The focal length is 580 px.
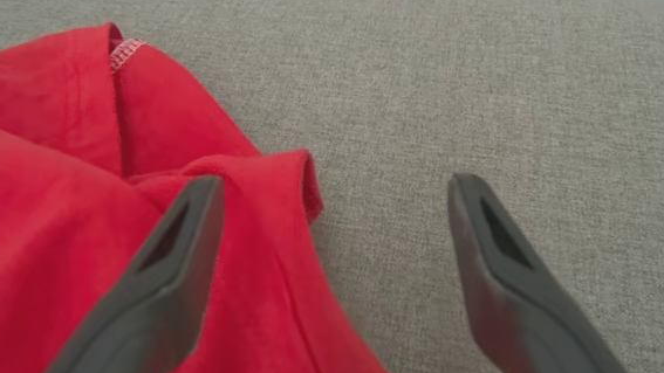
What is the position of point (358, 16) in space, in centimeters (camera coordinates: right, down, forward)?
(1.1, -7.3, 23.9)

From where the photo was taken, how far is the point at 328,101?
21.1cm

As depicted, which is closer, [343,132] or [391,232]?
[391,232]

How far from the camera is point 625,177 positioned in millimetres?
197

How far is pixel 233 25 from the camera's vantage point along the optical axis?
0.781ft

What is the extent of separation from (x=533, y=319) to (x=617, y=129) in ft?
0.531

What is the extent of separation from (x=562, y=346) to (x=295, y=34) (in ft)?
0.611

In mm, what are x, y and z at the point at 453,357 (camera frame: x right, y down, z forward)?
(32, 45, 155)

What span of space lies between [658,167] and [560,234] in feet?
0.177

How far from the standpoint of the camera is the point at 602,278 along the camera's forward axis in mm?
173

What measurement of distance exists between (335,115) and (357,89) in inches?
0.64

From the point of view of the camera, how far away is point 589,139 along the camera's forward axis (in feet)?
0.681

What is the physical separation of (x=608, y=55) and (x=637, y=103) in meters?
0.025

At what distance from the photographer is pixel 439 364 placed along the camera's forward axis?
0.153 m

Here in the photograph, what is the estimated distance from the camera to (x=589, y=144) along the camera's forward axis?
8.12 inches

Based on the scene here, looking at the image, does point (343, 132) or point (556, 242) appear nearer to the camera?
point (556, 242)

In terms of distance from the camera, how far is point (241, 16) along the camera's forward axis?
0.793 ft

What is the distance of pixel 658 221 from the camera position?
18.8cm

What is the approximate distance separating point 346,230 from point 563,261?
67 millimetres

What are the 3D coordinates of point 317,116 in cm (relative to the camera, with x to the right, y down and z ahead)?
(-0.5, -2.6, 20.6)
